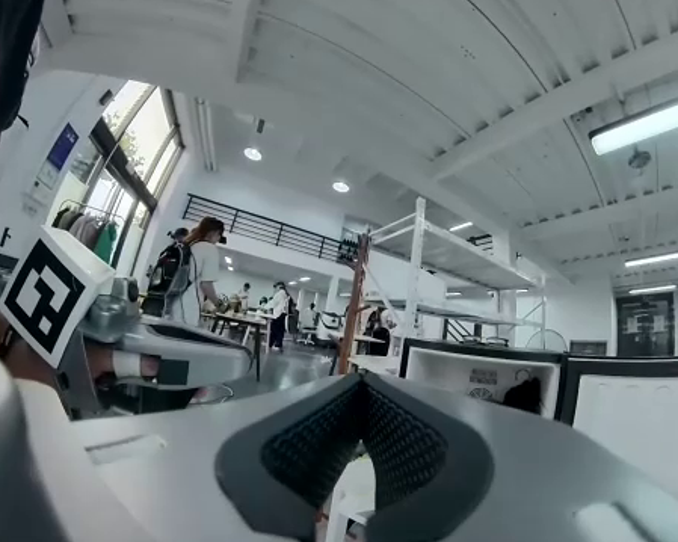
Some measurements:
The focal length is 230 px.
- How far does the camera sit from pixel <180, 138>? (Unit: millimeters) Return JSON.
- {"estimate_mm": 4937}
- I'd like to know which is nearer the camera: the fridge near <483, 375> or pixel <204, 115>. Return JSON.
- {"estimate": "fridge near <483, 375>"}
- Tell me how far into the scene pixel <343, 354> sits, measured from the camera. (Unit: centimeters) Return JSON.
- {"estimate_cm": 106.2}
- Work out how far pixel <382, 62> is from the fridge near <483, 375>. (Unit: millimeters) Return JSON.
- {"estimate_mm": 1850}
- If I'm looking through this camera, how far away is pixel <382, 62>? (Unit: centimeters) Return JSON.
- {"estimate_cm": 118.0}
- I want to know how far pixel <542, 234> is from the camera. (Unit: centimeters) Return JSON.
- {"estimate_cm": 254.7}
